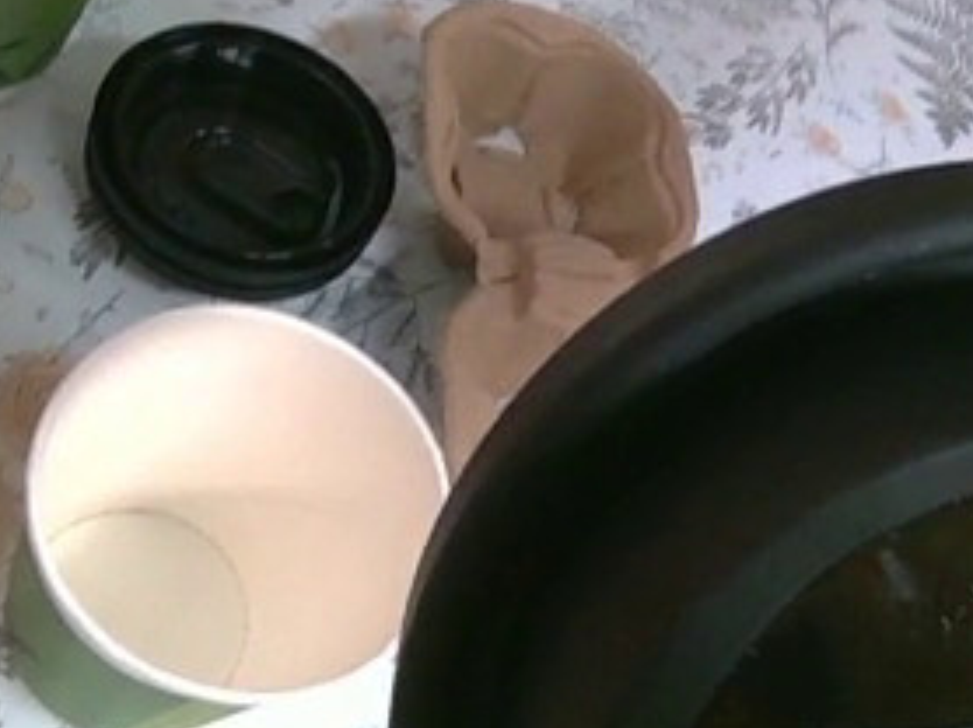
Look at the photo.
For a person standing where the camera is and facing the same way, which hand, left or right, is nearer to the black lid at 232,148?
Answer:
Left
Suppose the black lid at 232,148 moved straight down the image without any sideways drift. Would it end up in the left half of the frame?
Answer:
Yes
